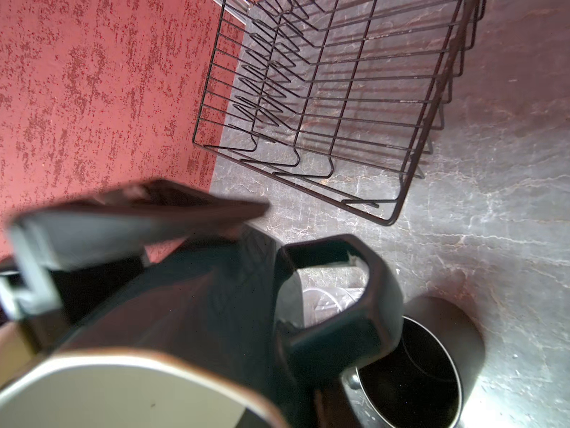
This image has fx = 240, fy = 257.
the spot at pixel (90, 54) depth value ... 50.7cm.
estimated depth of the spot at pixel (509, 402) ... 20.5cm.
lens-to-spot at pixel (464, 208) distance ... 24.1cm.
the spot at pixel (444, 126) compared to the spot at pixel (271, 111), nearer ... The spot at pixel (444, 126).
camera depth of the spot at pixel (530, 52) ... 21.2cm.
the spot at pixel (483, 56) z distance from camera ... 23.9cm.
